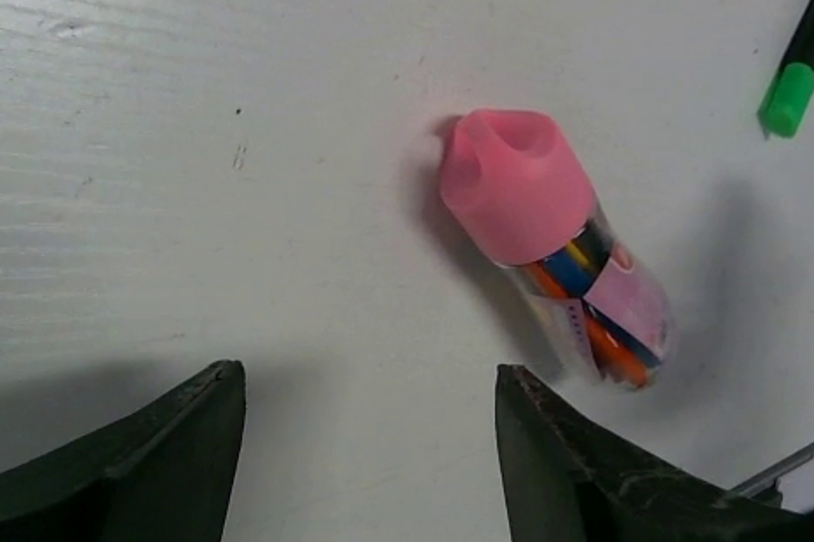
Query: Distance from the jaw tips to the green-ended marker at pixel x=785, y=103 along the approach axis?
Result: 9.4 in
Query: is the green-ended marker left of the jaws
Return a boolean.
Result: False
